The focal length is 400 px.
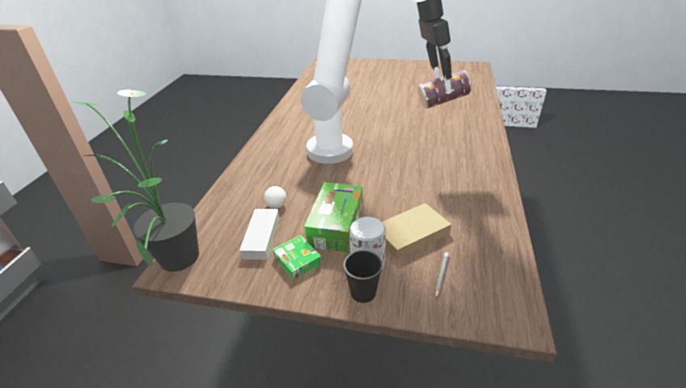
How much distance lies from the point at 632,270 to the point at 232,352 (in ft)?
6.337

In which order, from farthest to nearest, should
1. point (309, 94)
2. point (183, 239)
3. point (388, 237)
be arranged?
point (309, 94), point (388, 237), point (183, 239)

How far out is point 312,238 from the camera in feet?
2.978

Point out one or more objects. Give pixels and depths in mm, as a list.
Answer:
- can (438, 90): 1000 mm
- block (260, 234): 926 mm
- box (297, 257): 867 mm
- pen (442, 274): 835 mm

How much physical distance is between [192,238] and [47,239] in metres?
2.007

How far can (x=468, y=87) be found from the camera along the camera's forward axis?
3.295 feet

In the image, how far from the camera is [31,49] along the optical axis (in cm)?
144.2

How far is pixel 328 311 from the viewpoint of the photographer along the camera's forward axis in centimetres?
78.3

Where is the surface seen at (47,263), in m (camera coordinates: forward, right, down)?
(2.147, -1.595, 0.378)

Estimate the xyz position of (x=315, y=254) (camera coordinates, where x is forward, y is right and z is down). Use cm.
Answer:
(87.3, -6.1, 13.2)

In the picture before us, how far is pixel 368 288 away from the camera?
0.763 metres

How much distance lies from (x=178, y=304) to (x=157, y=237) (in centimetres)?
124.2

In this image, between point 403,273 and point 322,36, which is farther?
point 322,36

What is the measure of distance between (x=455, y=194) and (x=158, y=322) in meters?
1.490

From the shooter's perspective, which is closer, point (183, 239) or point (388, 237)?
point (183, 239)

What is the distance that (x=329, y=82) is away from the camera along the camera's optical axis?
107.8cm

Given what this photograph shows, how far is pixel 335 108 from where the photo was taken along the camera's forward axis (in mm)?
1098

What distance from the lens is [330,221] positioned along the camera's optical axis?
35.36 inches
